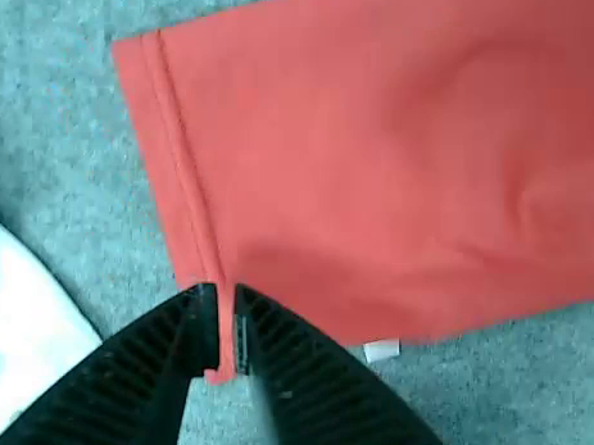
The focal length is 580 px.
15 in: is the point at (5, 322) farther than that from the camera?

no

20 in: is the point at (548, 45) farther than that from the camera?

no

20 in: is the point at (3, 64) farther than that from the camera?

no

3 in: is the point at (108, 362) farther than that from the camera?

yes

4 in: is the point at (77, 99) farther than that from the camera?

yes

5 in: is the point at (457, 63) farther than that from the camera?

yes

